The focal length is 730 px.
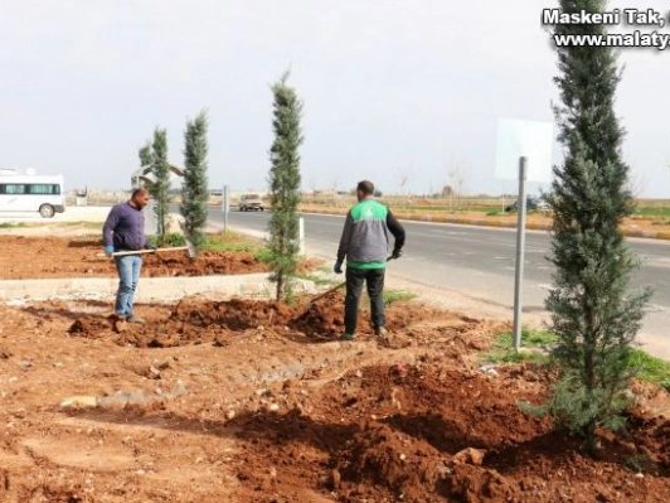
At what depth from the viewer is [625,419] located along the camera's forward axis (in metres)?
3.92

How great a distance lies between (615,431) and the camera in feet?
13.5

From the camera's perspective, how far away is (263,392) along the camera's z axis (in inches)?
217

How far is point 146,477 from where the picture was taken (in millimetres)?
3904

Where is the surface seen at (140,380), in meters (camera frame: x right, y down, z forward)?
(-1.60, 1.06, 6.06)

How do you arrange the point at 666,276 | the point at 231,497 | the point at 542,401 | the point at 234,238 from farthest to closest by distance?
the point at 234,238 > the point at 666,276 > the point at 542,401 > the point at 231,497

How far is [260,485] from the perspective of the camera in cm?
374

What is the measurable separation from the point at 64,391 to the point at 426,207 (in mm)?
70285

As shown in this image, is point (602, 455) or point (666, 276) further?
point (666, 276)

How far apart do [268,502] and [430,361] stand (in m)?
2.98

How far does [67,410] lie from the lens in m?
5.25

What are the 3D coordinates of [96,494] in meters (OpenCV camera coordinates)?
(-1.18, 1.20, 3.65)

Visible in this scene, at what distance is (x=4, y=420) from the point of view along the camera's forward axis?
4.98m

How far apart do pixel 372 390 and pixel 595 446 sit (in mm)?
1833

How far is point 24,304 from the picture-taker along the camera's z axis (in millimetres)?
9852

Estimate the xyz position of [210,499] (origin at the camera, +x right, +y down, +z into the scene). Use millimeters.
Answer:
(-612, 1226, 3621)

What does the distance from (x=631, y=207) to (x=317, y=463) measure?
7.17ft

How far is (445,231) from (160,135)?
46.7 feet

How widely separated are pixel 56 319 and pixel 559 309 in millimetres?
6680

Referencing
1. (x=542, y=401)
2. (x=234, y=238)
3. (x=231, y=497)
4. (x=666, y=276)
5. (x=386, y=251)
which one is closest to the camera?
(x=231, y=497)

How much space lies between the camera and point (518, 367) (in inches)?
239

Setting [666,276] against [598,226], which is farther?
[666,276]

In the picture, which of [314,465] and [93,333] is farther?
[93,333]
